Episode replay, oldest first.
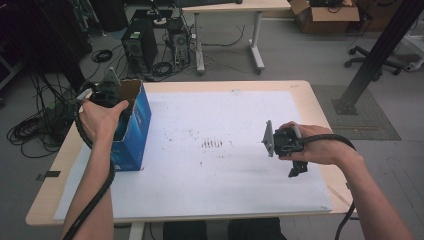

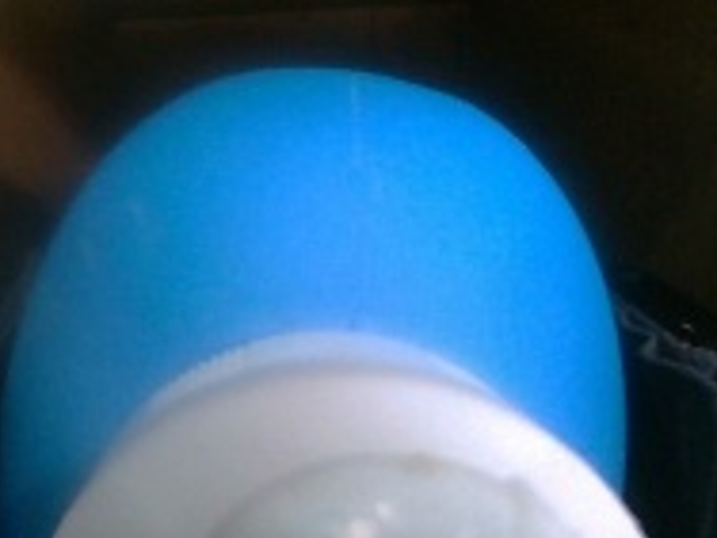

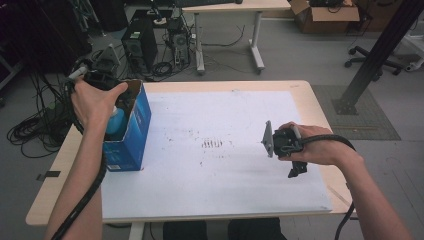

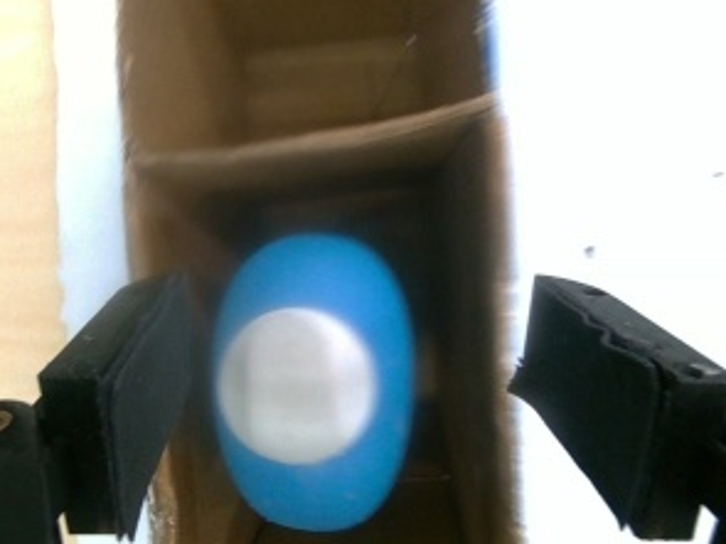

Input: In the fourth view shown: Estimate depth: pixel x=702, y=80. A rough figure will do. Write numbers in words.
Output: Three hundred three millimetres.
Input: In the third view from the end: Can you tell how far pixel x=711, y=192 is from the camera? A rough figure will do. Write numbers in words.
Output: Ninety-six millimetres.
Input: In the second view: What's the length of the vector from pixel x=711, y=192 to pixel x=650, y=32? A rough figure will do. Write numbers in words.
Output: Twenty-three millimetres.
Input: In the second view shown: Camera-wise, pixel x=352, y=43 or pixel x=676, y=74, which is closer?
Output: Pixel x=676, y=74.
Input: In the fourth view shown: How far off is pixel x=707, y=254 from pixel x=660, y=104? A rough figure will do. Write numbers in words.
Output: Eighty-four millimetres.
